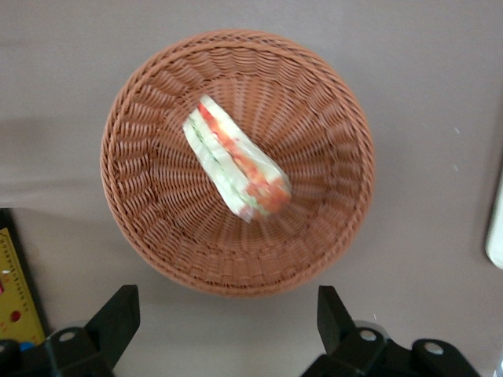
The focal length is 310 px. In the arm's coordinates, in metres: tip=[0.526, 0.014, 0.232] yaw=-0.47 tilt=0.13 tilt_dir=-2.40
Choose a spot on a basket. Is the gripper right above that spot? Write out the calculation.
Basket: at (157, 228)
Spot straight below the gripper: (243, 221)
Offset right in the picture ≈ -0.115 m
Offset up in the picture ≈ -0.052 m
Picture right, in the arm's axes = (cos(yaw), sin(yaw)) = (cos(-0.47), sin(-0.47)) = (0.892, -0.453)
Picture up, in the arm's axes = (-sin(yaw), cos(yaw)) = (0.453, 0.892)
Move = offset right · picture right + offset up · picture up = -0.115 · (0.892, -0.453) + (-0.052) · (0.453, 0.892) = (-0.126, 0.006) m
Target = tip + move = (0.526, 0.014) + (-0.126, 0.006) = (0.400, 0.020) m
Length of the move = √((-0.126)² + 0.006²) = 0.126 m
Lined up (within 0.02 m)? 0.126 ≥ 0.02, so no
